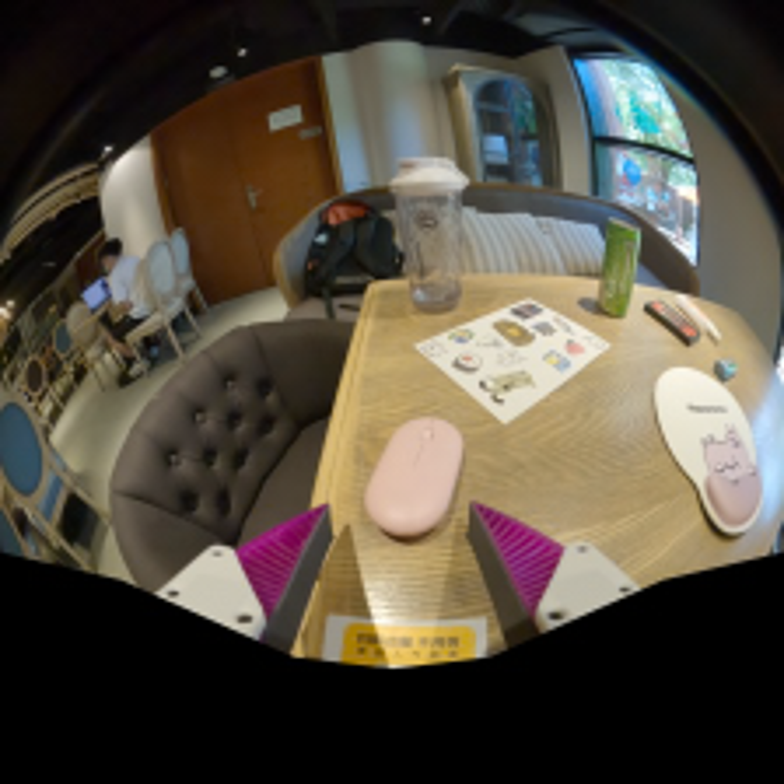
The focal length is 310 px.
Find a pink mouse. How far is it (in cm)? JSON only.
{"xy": [411, 491], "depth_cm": 20.8}
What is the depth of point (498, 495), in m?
0.212
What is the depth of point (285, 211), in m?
2.490
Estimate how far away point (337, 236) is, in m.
1.170
